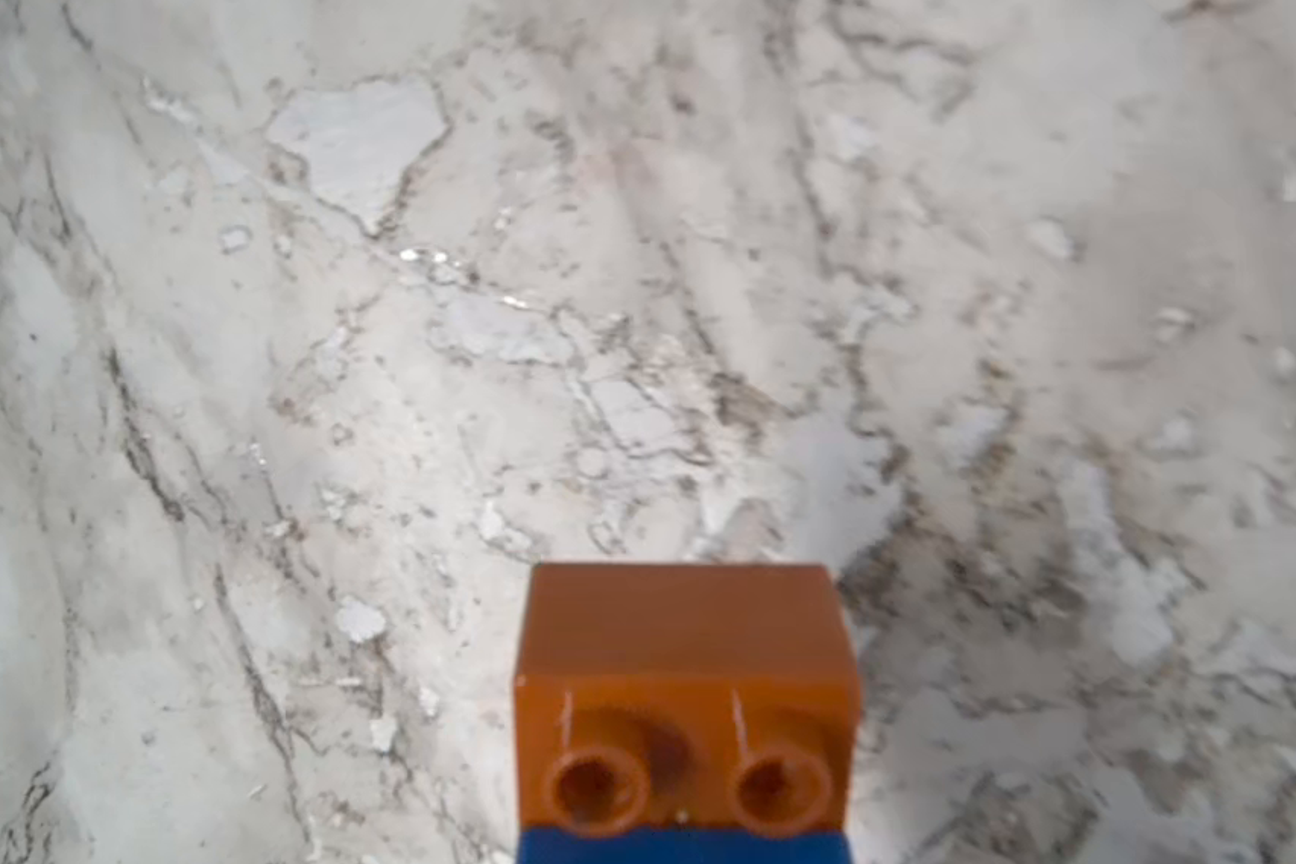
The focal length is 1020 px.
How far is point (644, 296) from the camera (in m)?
0.164
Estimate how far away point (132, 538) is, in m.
0.184
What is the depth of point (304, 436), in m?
0.176
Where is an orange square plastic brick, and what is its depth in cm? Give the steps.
Position in the image: (685, 667)
Endpoints: (515, 700), (860, 700)
Apparent span = 860 - 515 = 345 px
Real span ~ 3.1 cm
Distance = focal length * real span / apparent span = 1020 * 3.1 / 345 = 9.2 cm
